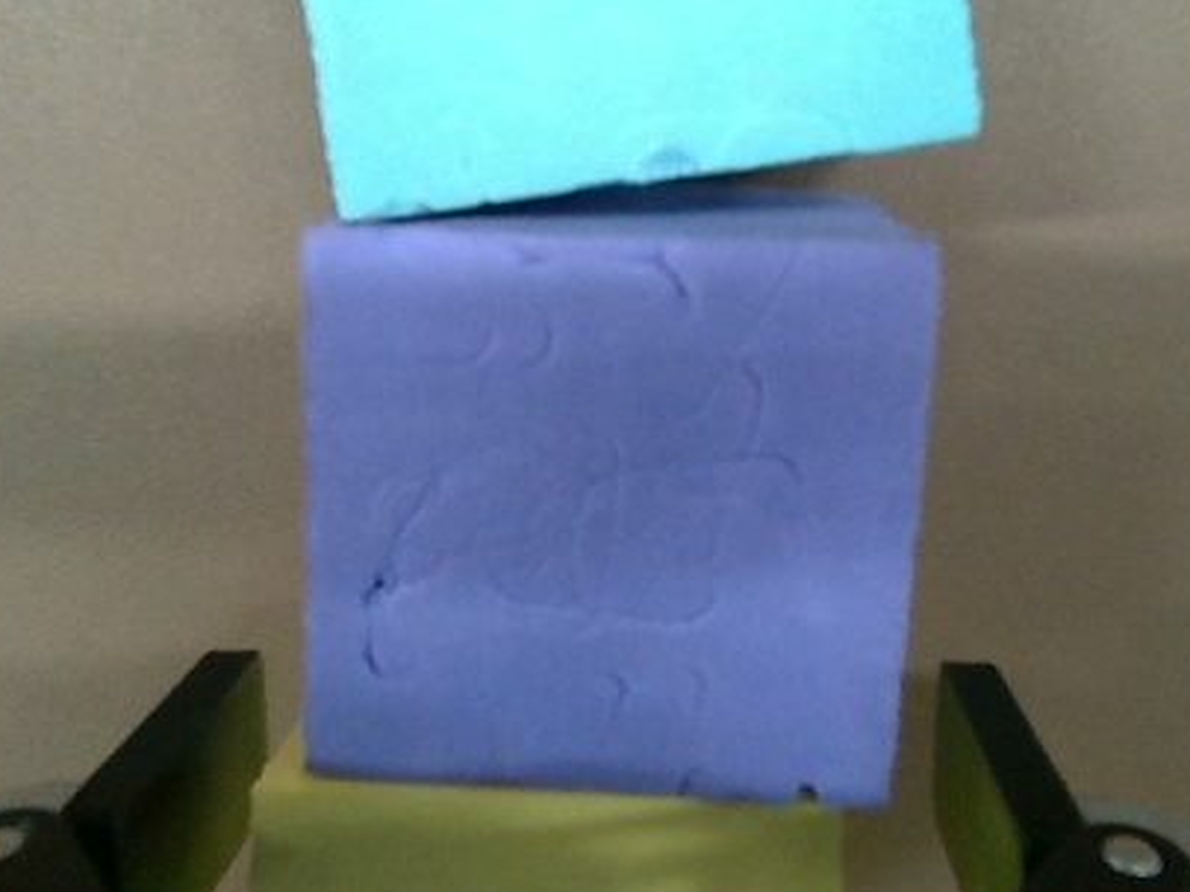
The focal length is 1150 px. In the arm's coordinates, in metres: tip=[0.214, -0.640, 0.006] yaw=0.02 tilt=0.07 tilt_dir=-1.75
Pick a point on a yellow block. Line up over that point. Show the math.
Yellow block: at (381, 878)
Spot straight below the gripper: (603, 717)
Error right in the picture ≈ -0.020 m
Error up in the picture ≈ 0.007 m (as if seen from straight overhead; perspective puts the point's pixel below the landing spot)
Picture right, in the arm's axes = (cos(yaw), sin(yaw)) = (cos(0.02), sin(0.02)) = (1.000, 0.020)
Picture up, in the arm's axes = (-sin(yaw), cos(yaw)) = (-0.020, 1.000)
Move = error right * picture right + error up * picture up = -0.020 * (1.000, 0.020) + 0.007 * (-0.020, 1.000) = (-0.020, 0.007) m
Goal = tip + move = (0.214, -0.640) + (-0.020, 0.007) = (0.194, -0.633) m
Distance to move = sqrt((-0.020)^2 + 0.007^2) = 0.021 m
Lined up already (within 0.02 m)? 0.021 >= 0.02, so no
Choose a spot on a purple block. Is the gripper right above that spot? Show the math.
Purple block: at (617, 428)
Spot straight below the gripper: (603, 717)
Error right in the picture ≈ 0.007 m
Error up in the picture ≈ 0.056 m
Picture right, in the arm's axes = (cos(yaw), sin(yaw)) = (cos(0.02), sin(0.02)) = (1.000, 0.020)
Picture up, in the arm's axes = (-sin(yaw), cos(yaw)) = (-0.020, 1.000)
Move = error right * picture right + error up * picture up = 0.007 * (1.000, 0.020) + 0.056 * (-0.020, 1.000) = (0.006, 0.056) m
Goal = tip + move = (0.214, -0.640) + (0.006, 0.056) = (0.220, -0.584) m
Distance to move = sqrt(0.006^2 + 0.056^2) = 0.056 m
Lined up (within 0.02 m)? 0.056 >= 0.02, so no
